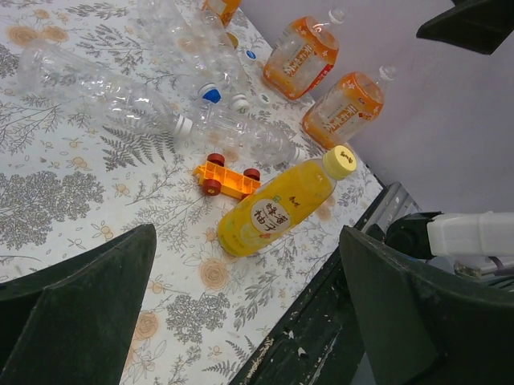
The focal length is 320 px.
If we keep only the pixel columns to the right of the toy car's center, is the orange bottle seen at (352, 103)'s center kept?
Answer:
yes
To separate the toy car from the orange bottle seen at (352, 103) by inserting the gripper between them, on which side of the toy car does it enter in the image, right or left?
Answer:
right
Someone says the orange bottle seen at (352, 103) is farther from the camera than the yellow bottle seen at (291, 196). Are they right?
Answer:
yes
